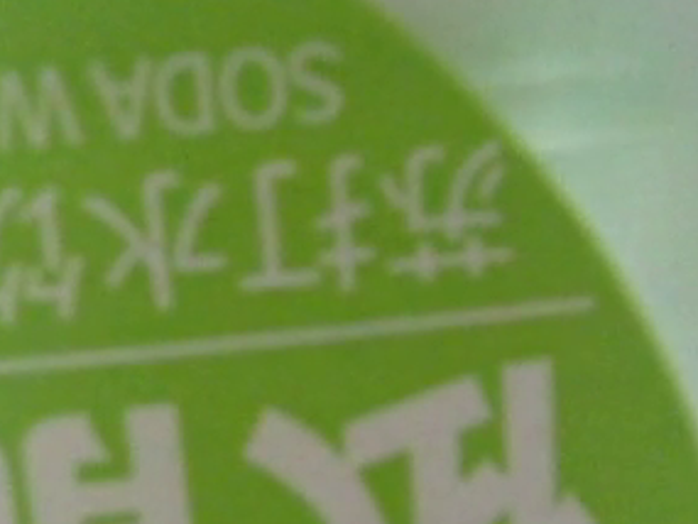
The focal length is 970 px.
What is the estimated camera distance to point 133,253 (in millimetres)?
53

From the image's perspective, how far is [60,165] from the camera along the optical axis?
52 millimetres

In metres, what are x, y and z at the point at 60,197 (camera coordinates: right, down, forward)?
(-0.016, -0.004, 0.052)

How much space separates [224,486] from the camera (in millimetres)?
54

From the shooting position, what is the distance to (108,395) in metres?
0.053

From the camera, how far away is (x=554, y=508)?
0.186 feet

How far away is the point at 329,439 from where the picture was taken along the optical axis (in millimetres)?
54

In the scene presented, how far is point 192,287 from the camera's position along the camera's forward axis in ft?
0.174

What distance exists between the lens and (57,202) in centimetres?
5.2

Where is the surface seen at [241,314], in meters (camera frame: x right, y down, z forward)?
(-0.006, 0.003, 0.053)

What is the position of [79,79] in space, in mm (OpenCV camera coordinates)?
(-15, -10, 52)

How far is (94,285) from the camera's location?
52mm
